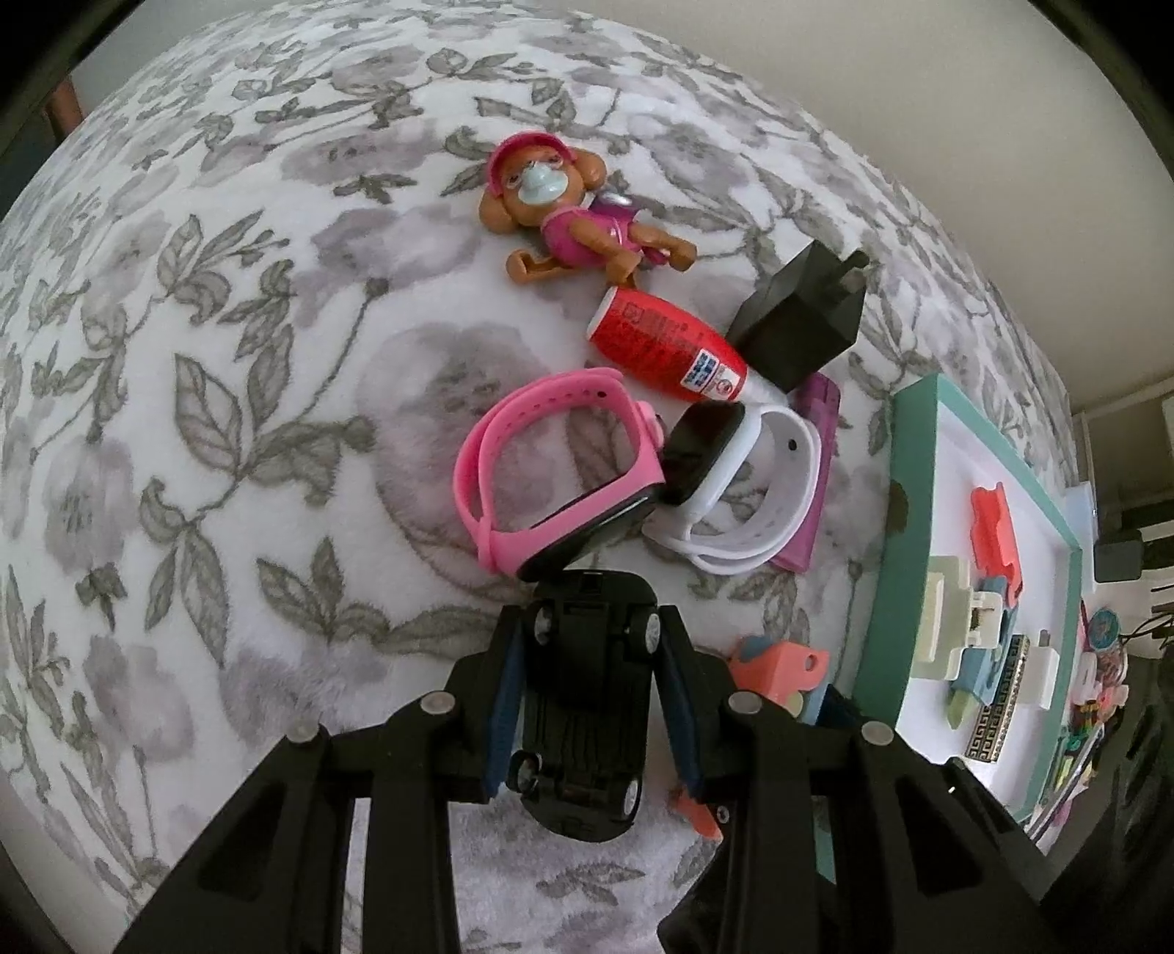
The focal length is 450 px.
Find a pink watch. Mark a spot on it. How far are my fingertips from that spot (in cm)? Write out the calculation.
Where the fingertips would meet: pixel (584, 622), depth ≈ 13.1 cm
Pink watch: pixel (596, 518), depth ≈ 10.6 cm
Forward = object depth − fingertip depth = 10.6 − 13.1 = -2.5 cm
Right of the fingertips ≈ 0.3 cm
Down from the fingertips ≈ -3.2 cm
Distance = √(forward² + right² + down²) = √((-2.5)² + 0.3² + (-3.2)²) = 4.1 cm
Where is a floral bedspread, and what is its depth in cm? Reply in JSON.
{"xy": [263, 316], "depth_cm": 12.1}
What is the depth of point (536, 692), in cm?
10.8
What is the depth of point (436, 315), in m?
0.14
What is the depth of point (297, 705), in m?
0.11
